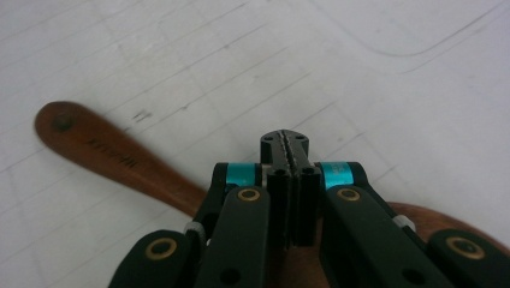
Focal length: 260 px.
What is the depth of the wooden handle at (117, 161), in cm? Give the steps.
Physical size: about 1.9 cm
Endpoints: (108, 177), (131, 139)
Size in pixels = sqrt((131 - 108)^2 + (177 - 139)^2) = 44 px
Distance = focal length * physical size / size in pixels = 260 * 1.9 / 44 = 11.2 cm
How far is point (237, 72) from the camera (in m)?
0.131
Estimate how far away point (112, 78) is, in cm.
13.4
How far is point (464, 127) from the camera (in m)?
0.115
